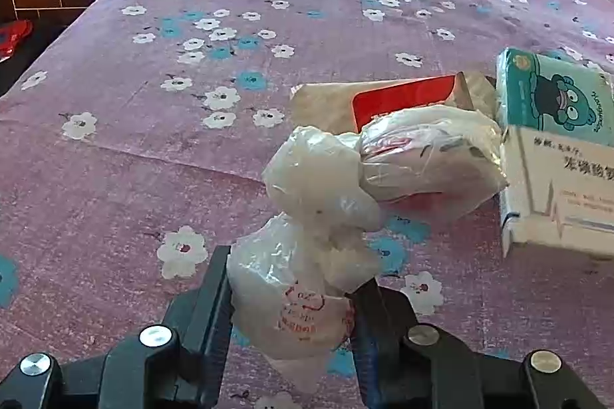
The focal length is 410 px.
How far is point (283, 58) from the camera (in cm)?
30.2
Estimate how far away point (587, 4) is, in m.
0.52
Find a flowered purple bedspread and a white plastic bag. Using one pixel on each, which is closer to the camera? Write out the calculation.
Flowered purple bedspread: at (91, 200), depth ≈ 18.3 cm
White plastic bag: at (431, 161), depth ≈ 9.3 cm
Depths: 9.3 < 18.3
Answer: white plastic bag
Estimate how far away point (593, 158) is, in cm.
12.7
